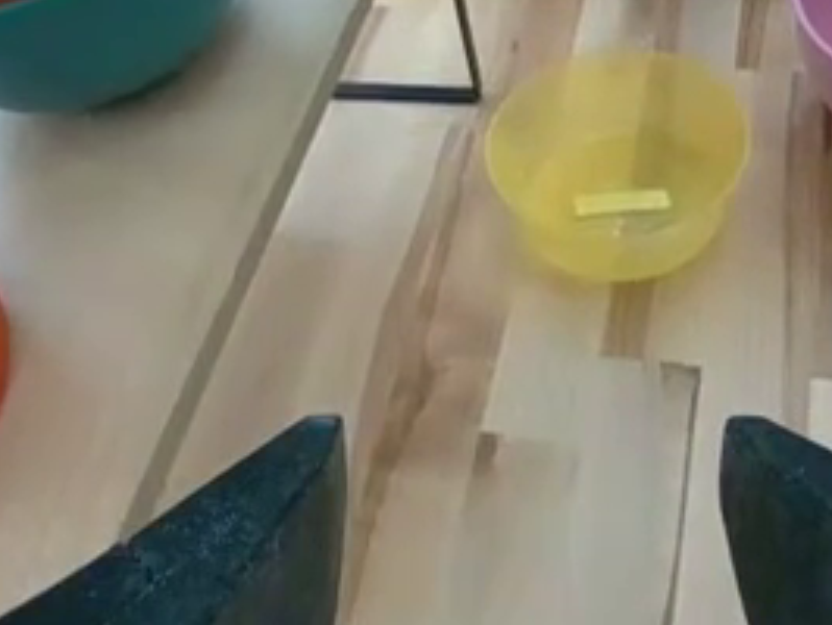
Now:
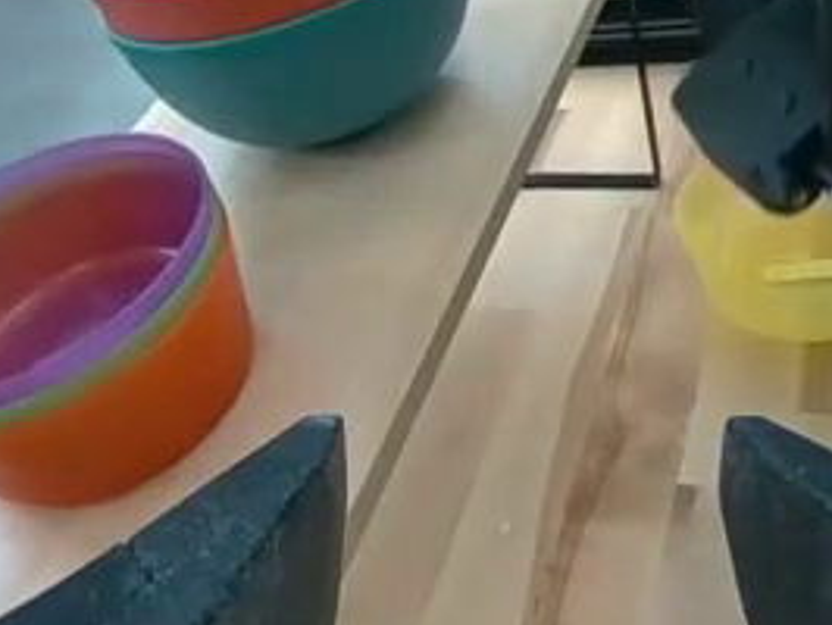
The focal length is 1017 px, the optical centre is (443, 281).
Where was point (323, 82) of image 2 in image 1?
[81, 50]
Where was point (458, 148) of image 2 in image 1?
[238, 116]
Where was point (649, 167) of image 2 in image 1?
[467, 80]
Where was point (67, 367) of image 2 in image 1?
out of view
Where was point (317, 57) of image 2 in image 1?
[69, 27]
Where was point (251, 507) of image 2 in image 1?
on the gripper
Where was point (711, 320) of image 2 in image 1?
[523, 253]
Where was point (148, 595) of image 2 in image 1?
on the gripper
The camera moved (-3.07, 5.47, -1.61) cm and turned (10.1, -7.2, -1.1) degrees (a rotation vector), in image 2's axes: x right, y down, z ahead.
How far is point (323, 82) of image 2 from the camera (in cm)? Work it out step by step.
Match in image 1: (81, 50)
Lens distortion: small
Corrected for the turn = (81, 50) rotated by (-10.1, 7.2, 1.1) degrees = (229, 233)
Parallax in y = 233 - 82 = 151 px
Pixels from centre = 233 - 281 = -48 px
Depth = (focal length × move down - pixels from centre × move ahead) / parallax = (1017 × 5.47 - (-48) × (-1.61)) / 151 = (5562.99 - 77.28) / 151 = 5485.71 / 151 = 36.3 cm
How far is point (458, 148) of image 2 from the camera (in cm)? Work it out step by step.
Match in image 1: (238, 116)
Lens distortion: small
Corrected for the turn = (238, 116) rotated by (-10.1, 7.2, 1.1) degrees = (372, 296)
Parallax in y = 296 - 148 = 148 px
Pixels from centre = 296 - 281 = 15 px
Depth = (focal length × move down - pixels from centre × move ahead) / parallax = (1017 × 5.47 - 15 × (-1.61)) / 148 = (5562.99 - (-24.15)) / 148 = 5587.14 / 148 = 37.8 cm
